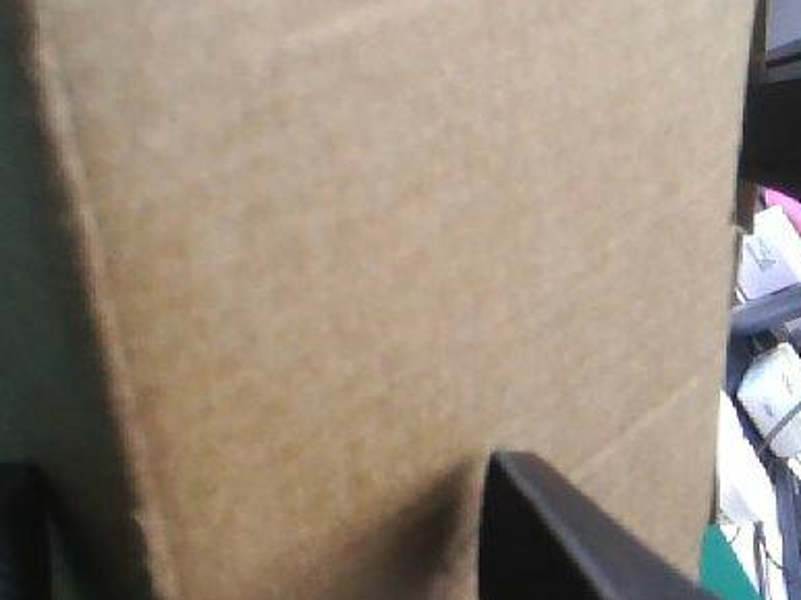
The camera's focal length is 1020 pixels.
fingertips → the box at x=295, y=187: 46mm
